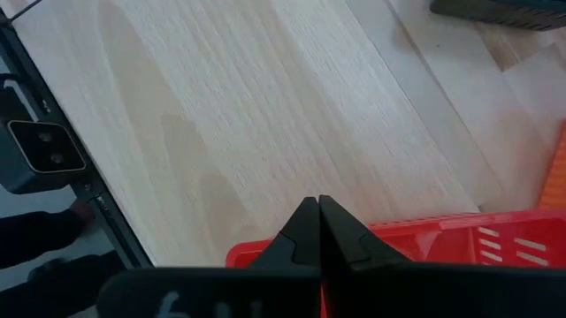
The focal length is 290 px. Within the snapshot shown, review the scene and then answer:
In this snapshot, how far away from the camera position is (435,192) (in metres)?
0.18

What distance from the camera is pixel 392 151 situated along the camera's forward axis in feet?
0.61

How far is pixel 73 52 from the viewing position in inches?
7.61

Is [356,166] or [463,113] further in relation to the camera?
[463,113]

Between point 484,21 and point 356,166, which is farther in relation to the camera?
point 484,21

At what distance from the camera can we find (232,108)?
189mm

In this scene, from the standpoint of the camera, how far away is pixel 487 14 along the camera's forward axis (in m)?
0.20

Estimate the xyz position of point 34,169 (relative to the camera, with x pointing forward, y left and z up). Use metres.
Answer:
(0.188, 0.166, -0.006)

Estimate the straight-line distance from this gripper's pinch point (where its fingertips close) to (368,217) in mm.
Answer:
91

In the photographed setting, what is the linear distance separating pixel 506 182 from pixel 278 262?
236mm

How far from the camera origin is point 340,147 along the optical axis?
0.19 m

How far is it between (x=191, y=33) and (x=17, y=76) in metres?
0.13

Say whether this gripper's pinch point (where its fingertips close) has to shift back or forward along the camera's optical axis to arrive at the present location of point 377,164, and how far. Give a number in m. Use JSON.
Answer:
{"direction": "forward", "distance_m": 0.077}

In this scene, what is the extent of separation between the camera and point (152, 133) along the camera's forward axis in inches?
7.57

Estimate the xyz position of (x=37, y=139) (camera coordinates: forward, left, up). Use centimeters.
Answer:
(19.7, 17.3, 1.4)

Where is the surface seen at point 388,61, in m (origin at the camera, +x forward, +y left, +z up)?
(0.224, -0.079, 0.077)

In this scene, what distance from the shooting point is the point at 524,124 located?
0.722ft

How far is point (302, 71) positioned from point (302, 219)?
4.98 inches

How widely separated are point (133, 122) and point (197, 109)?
0.04m

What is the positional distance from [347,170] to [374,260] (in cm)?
12.8

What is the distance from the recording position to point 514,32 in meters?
0.22

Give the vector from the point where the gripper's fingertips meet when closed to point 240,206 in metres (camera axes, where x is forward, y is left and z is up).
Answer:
(0.082, 0.042, -0.012)

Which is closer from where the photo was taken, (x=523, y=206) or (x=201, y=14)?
(x=201, y=14)

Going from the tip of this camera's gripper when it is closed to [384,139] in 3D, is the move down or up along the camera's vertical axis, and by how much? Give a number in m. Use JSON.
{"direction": "up", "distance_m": 0.032}

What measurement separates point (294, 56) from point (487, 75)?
0.502 feet
